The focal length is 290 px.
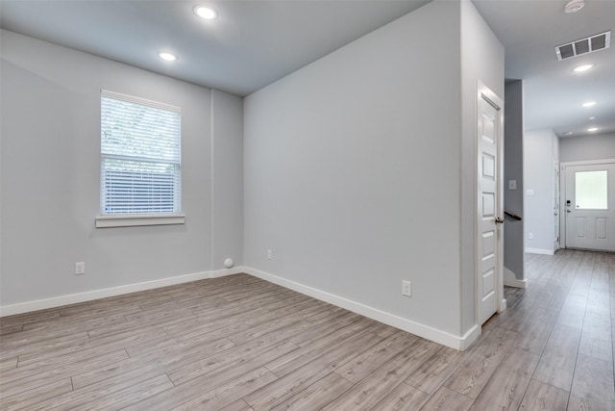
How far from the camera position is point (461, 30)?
2.13 m

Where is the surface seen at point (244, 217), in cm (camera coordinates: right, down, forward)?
(-98, 18, 443)

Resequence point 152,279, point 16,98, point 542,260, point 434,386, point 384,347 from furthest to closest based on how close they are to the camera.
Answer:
point 542,260 → point 152,279 → point 16,98 → point 384,347 → point 434,386

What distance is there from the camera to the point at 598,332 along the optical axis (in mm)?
2441

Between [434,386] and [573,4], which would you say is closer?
[434,386]

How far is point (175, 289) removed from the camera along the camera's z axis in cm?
359

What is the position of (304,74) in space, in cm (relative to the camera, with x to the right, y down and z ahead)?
(-4, -157, 343)

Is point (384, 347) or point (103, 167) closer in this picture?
point (384, 347)

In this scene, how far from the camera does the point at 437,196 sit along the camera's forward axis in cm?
225

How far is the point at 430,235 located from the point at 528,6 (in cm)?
200

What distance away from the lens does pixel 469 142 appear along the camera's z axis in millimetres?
2254

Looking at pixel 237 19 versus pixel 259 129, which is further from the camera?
pixel 259 129

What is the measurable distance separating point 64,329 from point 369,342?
2584 millimetres

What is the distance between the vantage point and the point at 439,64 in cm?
224

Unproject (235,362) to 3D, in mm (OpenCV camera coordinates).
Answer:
(-496, 1085, 1979)

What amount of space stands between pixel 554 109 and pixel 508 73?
2076 millimetres

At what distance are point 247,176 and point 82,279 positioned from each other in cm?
235

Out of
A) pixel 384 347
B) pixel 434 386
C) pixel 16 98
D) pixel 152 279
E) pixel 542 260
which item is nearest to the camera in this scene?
pixel 434 386

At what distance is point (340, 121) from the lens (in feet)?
9.82

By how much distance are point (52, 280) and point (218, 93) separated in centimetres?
301

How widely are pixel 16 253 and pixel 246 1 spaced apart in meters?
3.15

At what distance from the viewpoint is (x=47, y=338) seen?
7.56 feet

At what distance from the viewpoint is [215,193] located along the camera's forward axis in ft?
13.6
